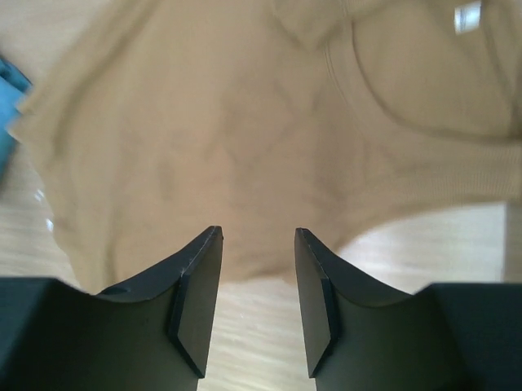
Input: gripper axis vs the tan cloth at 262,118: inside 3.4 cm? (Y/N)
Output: N
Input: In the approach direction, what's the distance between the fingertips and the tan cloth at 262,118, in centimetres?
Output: 15.5 cm
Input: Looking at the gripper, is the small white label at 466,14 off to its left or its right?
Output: right
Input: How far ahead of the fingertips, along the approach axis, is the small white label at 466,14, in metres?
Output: 0.152 m
